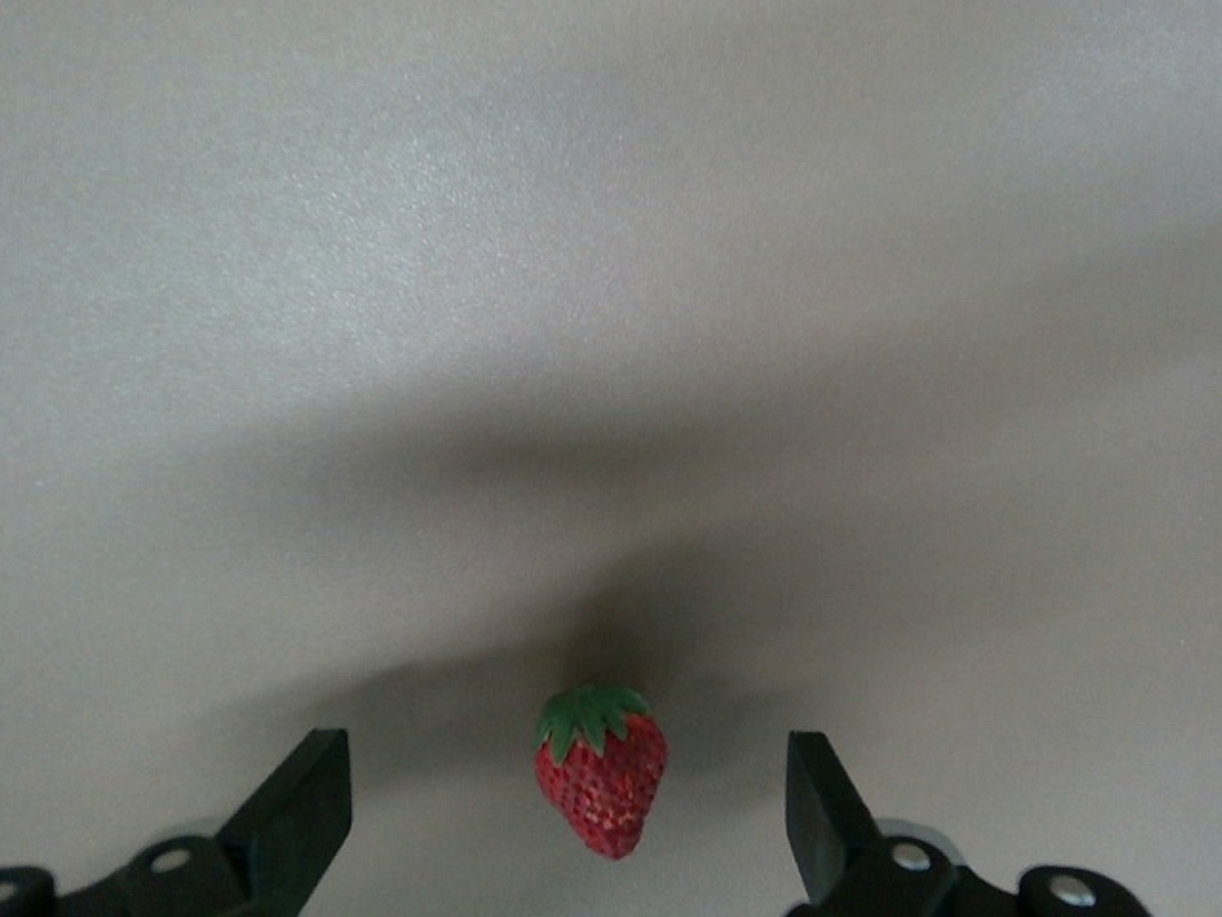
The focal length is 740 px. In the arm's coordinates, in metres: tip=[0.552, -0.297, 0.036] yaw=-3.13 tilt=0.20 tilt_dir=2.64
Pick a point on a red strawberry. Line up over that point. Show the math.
Red strawberry: pixel (600, 778)
Going straight down, the gripper lands at: (570, 746)
Error right in the picture: about 0.004 m
Error up in the picture: about 0.002 m
Picture right, in the arm's axes = (cos(yaw), sin(yaw)) = (cos(-3.13), sin(-3.13)) = (-1.000, -0.012)
Picture up, in the arm's axes = (-sin(yaw), cos(yaw)) = (0.012, -1.000)
Move = error right * picture right + error up * picture up = 0.004 * (-1.000, -0.012) + 0.002 * (0.012, -1.000) = (-0.004, -0.002) m
New position = tip + move = (0.552, -0.297) + (-0.004, -0.002) = (0.548, -0.299) m
Distance to move = sqrt((-0.004)^2 + (-0.002)^2) = 0.004 m
Lined up already (within 0.02 m)? 0.004 < 0.02, so yes
